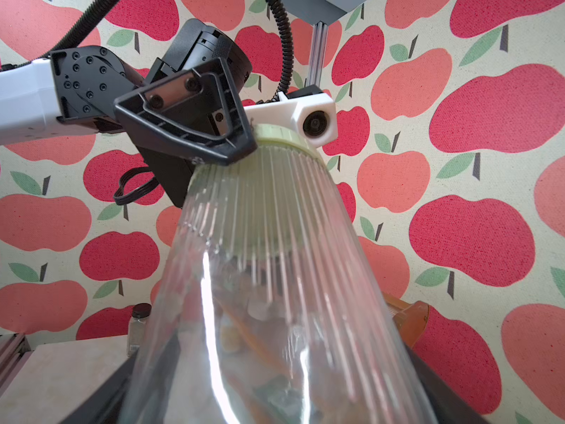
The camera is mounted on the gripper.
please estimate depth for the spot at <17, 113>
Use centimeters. About 17.9cm.
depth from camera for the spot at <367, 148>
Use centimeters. About 64.9cm.
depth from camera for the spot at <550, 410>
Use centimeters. About 35.0cm.
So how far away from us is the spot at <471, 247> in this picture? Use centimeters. About 43.9cm.
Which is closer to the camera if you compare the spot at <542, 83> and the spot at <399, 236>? The spot at <542, 83>.
